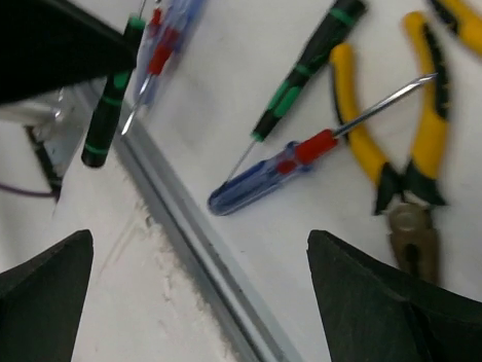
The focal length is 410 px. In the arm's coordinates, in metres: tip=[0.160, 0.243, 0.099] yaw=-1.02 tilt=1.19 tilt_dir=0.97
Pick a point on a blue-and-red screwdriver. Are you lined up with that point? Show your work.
Blue-and-red screwdriver: pixel (297, 157)
Spot straight below the gripper: (339, 239)
Error right in the picture ≈ -0.013 m
Error up in the picture ≈ 0.046 m
Picture right, in the arm's axes = (cos(yaw), sin(yaw)) = (cos(-1.02), sin(-1.02)) = (0.523, -0.852)
Picture up, in the arm's axes = (-sin(yaw), cos(yaw)) = (0.852, 0.523)
Move = error right × picture right + error up × picture up = -0.013 × (0.523, -0.852) + 0.046 × (0.852, 0.523) = (0.032, 0.035) m
New position = tip + move = (0.160, 0.243) + (0.032, 0.035) = (0.192, 0.278) m
Length of the move = √(0.032² + 0.035²) = 0.047 m
Lined up (within 0.02 m)? 0.047 ≥ 0.02, so no
